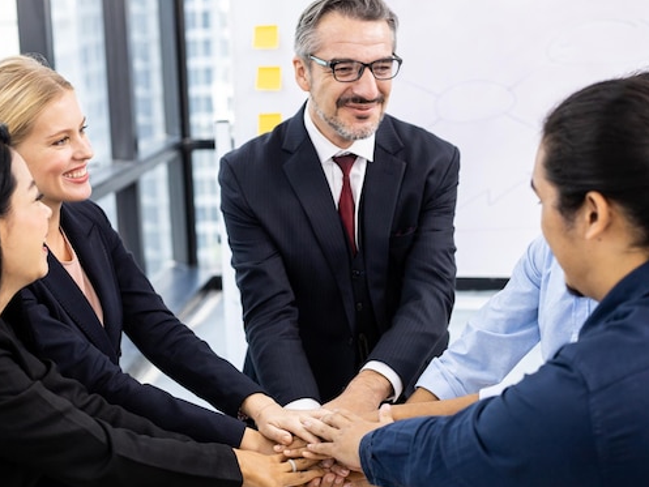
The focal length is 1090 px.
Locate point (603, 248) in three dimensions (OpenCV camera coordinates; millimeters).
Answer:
(348, 7, 1350)

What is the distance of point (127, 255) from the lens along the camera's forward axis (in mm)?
2398

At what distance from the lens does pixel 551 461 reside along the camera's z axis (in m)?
1.29

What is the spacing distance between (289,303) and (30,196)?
0.99m

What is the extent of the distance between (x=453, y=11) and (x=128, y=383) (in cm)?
252

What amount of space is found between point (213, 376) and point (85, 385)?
0.33 meters

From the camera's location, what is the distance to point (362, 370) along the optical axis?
7.99ft

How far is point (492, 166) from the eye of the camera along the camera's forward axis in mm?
4214

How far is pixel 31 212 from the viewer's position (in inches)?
65.6

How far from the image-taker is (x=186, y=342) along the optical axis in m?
2.38

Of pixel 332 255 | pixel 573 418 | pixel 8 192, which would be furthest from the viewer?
pixel 332 255

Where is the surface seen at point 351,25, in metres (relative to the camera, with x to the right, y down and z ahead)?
(0.06, -0.50, 2.51)

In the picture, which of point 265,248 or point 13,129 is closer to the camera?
point 13,129

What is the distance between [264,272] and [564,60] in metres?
2.07

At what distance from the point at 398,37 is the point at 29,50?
147cm

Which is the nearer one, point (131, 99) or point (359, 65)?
point (359, 65)

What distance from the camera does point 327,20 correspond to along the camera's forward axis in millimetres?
2528

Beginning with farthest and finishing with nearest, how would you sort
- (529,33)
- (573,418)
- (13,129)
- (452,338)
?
(452,338)
(529,33)
(13,129)
(573,418)

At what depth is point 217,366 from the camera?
2340 millimetres

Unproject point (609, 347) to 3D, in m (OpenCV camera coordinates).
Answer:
(0.34, 0.12, 1.28)

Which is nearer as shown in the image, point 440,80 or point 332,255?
point 332,255

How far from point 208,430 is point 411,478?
72 centimetres

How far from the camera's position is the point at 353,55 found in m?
2.51
